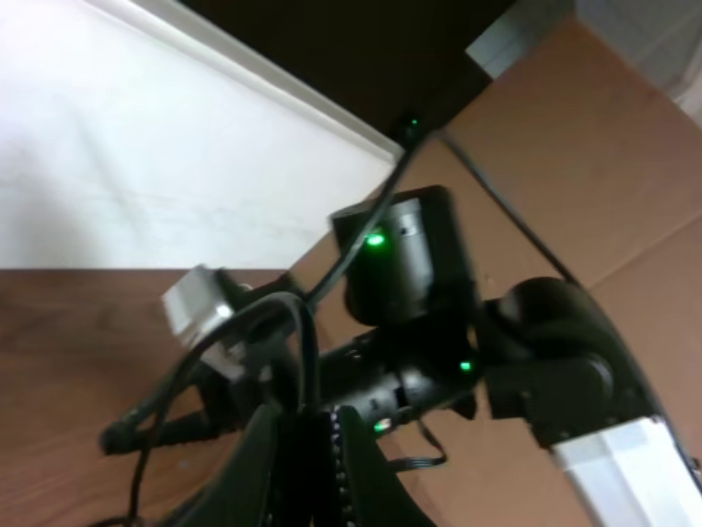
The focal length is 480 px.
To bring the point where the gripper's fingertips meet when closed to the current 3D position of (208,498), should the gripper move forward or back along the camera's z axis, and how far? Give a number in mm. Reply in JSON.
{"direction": "back", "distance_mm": 35}

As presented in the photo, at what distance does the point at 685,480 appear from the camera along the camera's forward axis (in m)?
0.257

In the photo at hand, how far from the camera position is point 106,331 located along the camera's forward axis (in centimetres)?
61.6

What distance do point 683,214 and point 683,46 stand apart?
1.544m

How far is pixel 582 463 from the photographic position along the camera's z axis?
25.3cm

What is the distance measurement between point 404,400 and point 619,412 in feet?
0.338

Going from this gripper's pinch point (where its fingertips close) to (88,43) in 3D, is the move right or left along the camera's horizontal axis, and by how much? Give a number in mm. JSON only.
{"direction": "left", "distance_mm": 223}

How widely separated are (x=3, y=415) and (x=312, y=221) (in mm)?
666

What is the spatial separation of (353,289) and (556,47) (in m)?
0.842

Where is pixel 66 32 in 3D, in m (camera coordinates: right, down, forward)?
(-0.241, -0.196, 0.380)

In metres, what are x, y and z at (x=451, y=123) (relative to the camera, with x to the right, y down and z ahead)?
(0.200, -0.283, 0.982)

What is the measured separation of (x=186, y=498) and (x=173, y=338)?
0.238 meters

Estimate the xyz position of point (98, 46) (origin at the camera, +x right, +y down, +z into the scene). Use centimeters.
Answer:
(-22.8, -19.6, 40.8)

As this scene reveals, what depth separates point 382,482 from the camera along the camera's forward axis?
0.065 m

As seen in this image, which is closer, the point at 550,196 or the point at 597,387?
the point at 597,387

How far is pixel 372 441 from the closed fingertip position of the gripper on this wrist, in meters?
0.022

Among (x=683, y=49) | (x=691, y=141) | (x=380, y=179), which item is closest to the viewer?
(x=691, y=141)

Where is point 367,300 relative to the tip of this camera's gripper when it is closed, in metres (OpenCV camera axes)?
(0.018, -0.014, 0.164)

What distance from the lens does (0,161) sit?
16.99 inches

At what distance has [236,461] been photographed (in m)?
0.068

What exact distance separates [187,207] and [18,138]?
0.912 ft

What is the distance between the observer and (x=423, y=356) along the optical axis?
10.49 inches

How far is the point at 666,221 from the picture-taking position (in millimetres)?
831

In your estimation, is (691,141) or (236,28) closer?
(236,28)

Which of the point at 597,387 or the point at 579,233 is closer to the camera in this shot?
the point at 597,387

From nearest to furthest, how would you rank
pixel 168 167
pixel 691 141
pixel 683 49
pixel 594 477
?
1. pixel 594 477
2. pixel 168 167
3. pixel 691 141
4. pixel 683 49

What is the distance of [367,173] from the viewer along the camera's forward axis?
0.984 meters
